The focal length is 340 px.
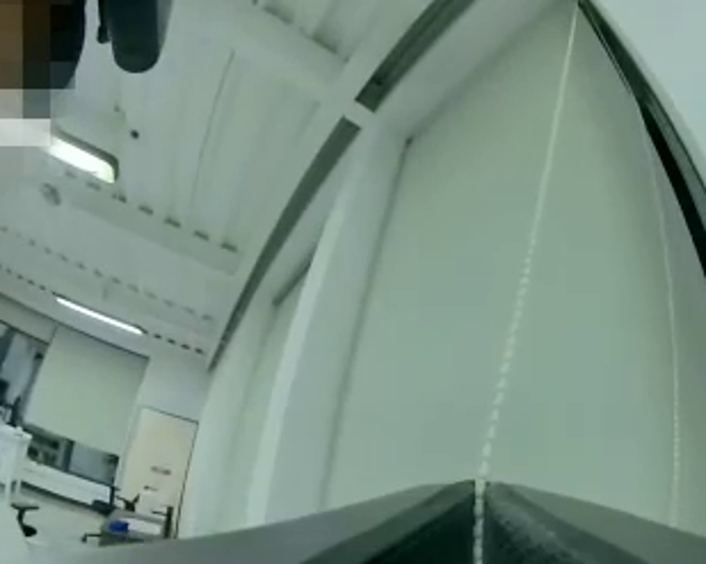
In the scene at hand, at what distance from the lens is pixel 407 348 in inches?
21.16

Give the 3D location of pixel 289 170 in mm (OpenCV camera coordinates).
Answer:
(-294, -488, 1589)

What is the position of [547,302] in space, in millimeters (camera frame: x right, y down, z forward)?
(188, 18, 303)

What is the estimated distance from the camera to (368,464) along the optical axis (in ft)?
1.661

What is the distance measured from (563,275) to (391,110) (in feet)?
3.221

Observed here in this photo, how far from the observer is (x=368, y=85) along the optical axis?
1254 millimetres

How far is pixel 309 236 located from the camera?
5.868 ft

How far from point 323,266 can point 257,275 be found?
5.861 ft

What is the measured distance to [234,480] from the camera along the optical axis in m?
1.766

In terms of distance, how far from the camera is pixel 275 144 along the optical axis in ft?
5.588

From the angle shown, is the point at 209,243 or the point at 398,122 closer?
the point at 398,122

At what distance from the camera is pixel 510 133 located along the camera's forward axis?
1.809ft

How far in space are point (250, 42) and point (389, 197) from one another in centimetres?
75.0

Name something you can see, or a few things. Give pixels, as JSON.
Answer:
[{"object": "chain", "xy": [526, 272]}]

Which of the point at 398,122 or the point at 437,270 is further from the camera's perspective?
the point at 398,122

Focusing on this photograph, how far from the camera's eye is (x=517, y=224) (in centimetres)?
41.2

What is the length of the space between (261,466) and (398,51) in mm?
1288

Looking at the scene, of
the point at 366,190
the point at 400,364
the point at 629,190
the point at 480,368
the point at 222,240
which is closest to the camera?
the point at 629,190
